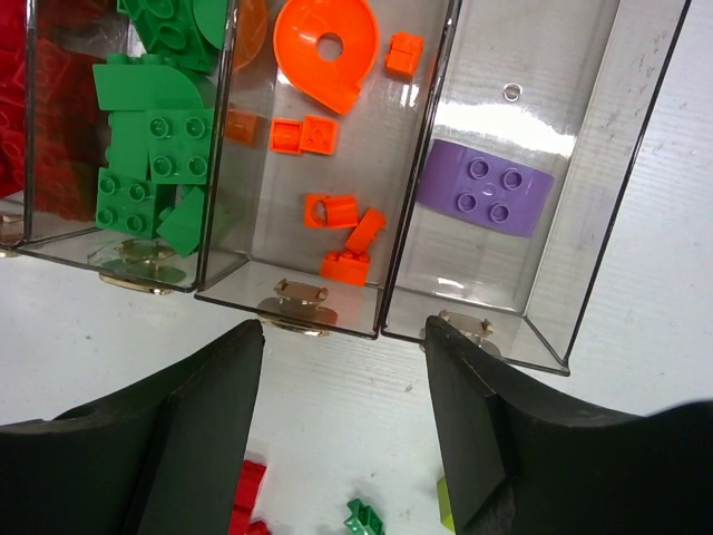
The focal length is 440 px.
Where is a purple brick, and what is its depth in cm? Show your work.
Position in the image: (474, 186)
Edges: (473, 222), (494, 156)
Size in the image = √((494 − 473)² + (222 − 156)²) = 69 px
Physical size ≈ 3.1 cm
Distance from the camera = focal length × physical size ÷ size in the image = 440 × 3.1 ÷ 69 = 19.8 cm
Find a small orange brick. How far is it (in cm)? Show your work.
Position in the image: (320, 130)
Edges: (302, 132), (336, 138)
Size in the image = √((336 − 302)² + (138 − 132)²) = 35 px
Physical size ≈ 1.7 cm
Distance from the camera = focal length × physical size ÷ size in the image = 440 × 1.7 ÷ 35 = 21.4 cm
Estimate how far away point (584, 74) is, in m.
0.208
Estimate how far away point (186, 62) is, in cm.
21.3
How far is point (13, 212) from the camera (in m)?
0.225
